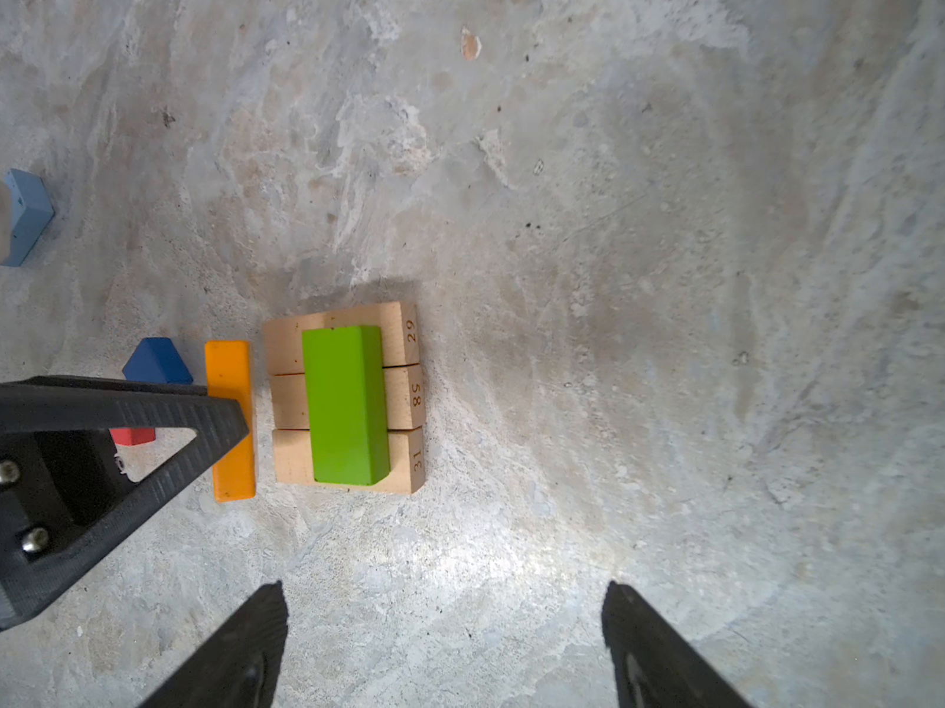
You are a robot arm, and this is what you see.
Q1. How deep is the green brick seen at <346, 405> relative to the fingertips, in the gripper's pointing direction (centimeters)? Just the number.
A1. 7.7

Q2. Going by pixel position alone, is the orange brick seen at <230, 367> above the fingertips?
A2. yes

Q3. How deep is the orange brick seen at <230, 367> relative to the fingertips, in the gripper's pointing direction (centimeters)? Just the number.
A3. 7.6

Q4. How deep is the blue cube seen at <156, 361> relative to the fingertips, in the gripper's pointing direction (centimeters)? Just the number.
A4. 14.2

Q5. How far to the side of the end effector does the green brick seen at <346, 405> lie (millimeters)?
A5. left 36

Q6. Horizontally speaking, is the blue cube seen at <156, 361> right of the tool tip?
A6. no

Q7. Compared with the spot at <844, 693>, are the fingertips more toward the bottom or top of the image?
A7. top

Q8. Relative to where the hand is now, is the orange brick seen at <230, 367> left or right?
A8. left

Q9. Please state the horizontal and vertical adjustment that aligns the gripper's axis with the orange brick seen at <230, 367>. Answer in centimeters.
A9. left 7.8, up 2.4

